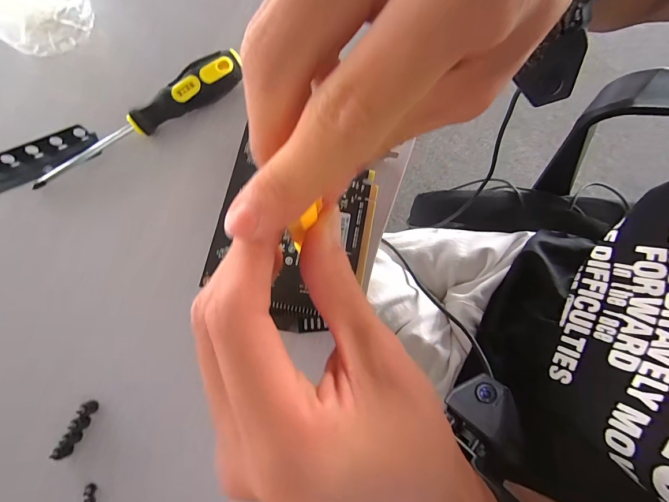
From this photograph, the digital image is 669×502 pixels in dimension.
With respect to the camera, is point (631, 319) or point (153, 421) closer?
point (153, 421)

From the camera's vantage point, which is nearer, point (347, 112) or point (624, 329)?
point (347, 112)

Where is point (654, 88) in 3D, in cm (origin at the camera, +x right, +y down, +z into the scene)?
(36.1, -18.3, 36.5)

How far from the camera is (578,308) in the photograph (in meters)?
0.284

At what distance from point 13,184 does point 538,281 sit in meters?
0.520

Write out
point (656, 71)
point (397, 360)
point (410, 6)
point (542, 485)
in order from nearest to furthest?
point (410, 6)
point (397, 360)
point (542, 485)
point (656, 71)

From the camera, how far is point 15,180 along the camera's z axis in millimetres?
275

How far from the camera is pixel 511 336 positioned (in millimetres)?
348

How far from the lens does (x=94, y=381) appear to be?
0.238 m

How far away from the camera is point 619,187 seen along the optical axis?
1107mm

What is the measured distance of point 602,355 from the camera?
0.847ft

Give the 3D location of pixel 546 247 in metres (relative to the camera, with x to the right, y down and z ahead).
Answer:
(0.256, -0.004, 0.391)

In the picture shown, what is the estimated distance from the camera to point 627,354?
0.246 m

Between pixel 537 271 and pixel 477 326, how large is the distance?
0.306ft

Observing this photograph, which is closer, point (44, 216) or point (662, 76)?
point (44, 216)

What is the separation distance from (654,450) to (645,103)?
36.1 centimetres

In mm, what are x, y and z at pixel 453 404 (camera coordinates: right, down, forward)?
(70, 89, 189)

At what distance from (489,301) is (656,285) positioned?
6.17 inches

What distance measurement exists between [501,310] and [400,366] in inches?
12.27

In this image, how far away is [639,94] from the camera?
0.363m

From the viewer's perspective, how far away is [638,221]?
0.821 feet

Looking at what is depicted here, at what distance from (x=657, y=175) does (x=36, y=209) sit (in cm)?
153.7

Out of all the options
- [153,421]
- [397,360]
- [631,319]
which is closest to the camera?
[397,360]
